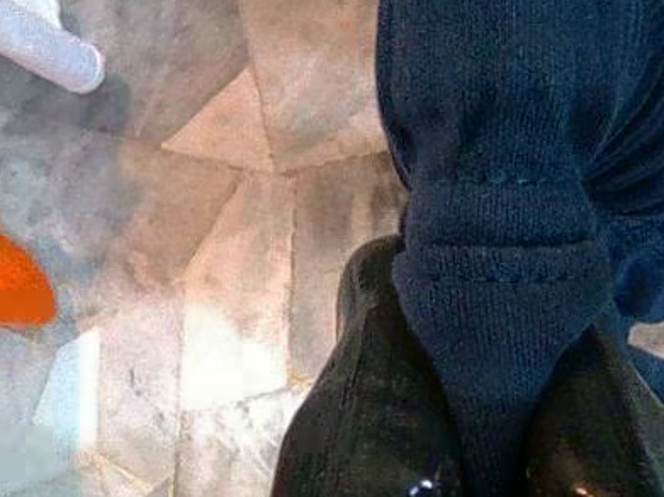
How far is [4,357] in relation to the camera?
39.24 inches

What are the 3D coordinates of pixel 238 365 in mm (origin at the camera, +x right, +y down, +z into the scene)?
(-111, 142, 850)

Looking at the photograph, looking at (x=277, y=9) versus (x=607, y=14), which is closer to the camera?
(x=607, y=14)

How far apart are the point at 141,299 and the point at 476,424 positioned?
2.974 ft

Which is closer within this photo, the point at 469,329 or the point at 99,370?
the point at 469,329

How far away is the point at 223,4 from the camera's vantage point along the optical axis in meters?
1.00

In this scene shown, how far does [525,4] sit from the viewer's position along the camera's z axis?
6.7cm

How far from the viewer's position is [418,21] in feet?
0.23

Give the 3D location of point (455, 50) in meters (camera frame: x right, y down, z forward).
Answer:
(0.013, -0.020, 0.068)

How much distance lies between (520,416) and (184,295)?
86.9 centimetres

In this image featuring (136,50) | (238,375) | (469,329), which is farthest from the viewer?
(136,50)

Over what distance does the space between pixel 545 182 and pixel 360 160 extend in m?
0.80

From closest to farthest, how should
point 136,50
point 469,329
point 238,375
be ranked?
1. point 469,329
2. point 238,375
3. point 136,50

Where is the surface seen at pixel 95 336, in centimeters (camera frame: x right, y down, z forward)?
(-30.9, 11.6, 94.4)

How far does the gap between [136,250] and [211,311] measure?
0.15 metres

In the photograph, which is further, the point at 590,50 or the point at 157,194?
the point at 157,194

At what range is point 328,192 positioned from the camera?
0.86m

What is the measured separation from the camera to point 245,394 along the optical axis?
837 millimetres

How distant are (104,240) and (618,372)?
0.98 meters

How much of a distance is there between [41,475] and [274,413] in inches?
13.28

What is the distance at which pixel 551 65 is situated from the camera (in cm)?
6.6

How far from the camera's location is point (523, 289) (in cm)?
6.2

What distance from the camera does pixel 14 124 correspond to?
1097 millimetres
